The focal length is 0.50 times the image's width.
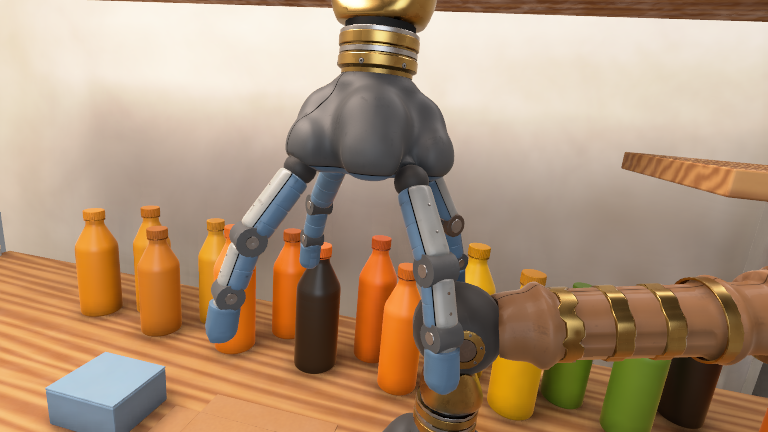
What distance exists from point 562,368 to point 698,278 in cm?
43.5

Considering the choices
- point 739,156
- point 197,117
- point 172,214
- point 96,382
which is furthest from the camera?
point 172,214

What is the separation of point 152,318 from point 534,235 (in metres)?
0.96

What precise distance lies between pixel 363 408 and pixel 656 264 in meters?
0.87

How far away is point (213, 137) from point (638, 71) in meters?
1.21

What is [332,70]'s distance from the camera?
3.723 ft

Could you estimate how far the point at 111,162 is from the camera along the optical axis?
1.37 metres

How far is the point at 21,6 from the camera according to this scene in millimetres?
1323

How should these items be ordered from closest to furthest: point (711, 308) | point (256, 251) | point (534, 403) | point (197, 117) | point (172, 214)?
point (256, 251) < point (711, 308) < point (534, 403) < point (197, 117) < point (172, 214)

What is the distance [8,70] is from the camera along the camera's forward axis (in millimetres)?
1390

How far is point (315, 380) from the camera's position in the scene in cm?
74.3

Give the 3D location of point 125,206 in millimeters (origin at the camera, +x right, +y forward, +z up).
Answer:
(-919, 1400, 34)

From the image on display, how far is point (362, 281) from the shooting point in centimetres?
78.0

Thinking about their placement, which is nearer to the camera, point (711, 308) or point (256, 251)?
point (256, 251)

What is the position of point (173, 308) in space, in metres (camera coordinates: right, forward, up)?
(-0.448, 0.839, -0.197)

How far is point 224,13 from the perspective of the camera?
117.1 cm

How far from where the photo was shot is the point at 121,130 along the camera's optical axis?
1337 mm

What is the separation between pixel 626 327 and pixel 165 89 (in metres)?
1.40

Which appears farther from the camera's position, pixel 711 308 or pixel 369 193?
pixel 369 193

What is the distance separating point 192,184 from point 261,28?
1.809 ft

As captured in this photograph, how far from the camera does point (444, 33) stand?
1048mm

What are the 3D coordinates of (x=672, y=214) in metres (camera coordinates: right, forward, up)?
(0.745, 1.017, 0.004)

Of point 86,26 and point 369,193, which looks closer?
point 369,193
